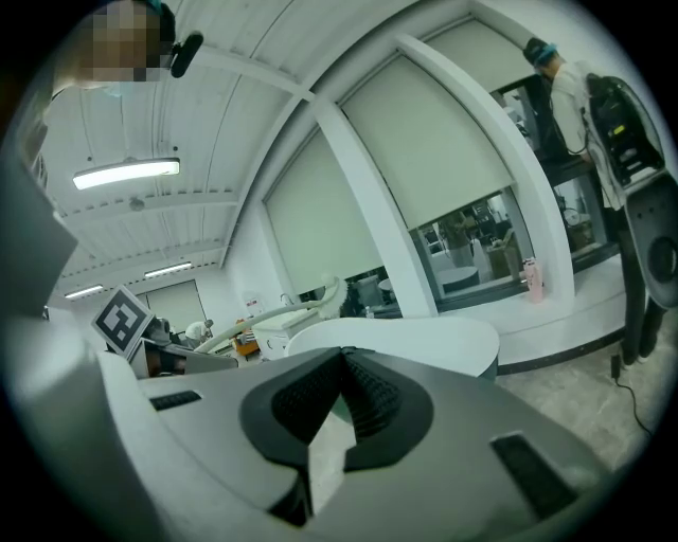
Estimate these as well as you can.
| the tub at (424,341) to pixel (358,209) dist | 1.12 m |
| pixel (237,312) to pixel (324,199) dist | 5.32 m |
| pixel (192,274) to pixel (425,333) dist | 6.52 m |
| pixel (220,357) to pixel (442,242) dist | 1.39 m |
